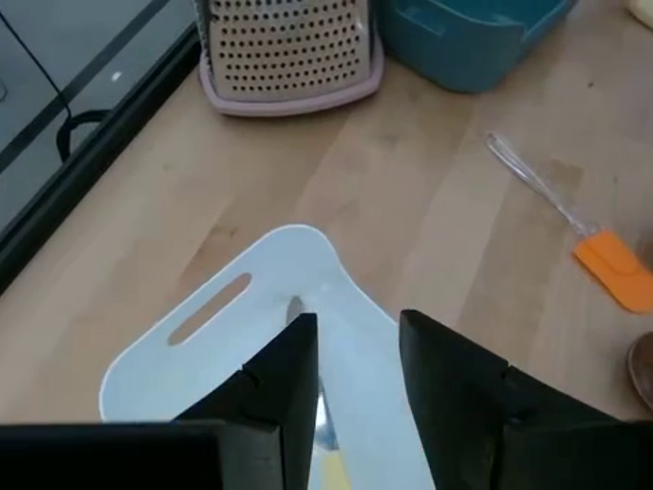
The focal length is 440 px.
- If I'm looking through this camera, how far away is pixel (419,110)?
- ~15.0 inches
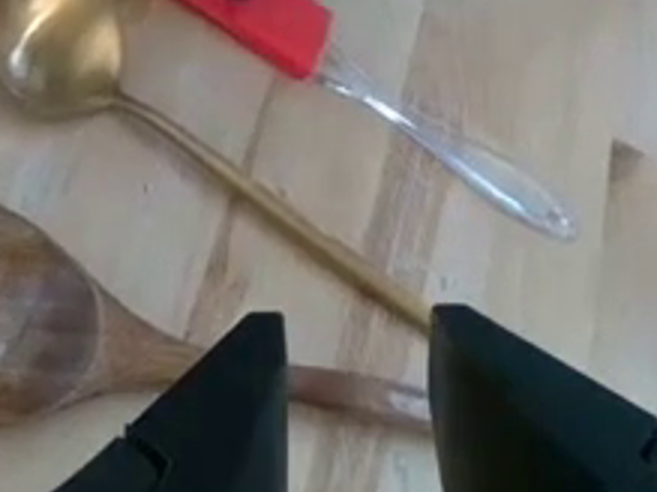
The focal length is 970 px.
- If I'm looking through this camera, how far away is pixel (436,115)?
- ~13.9 inches
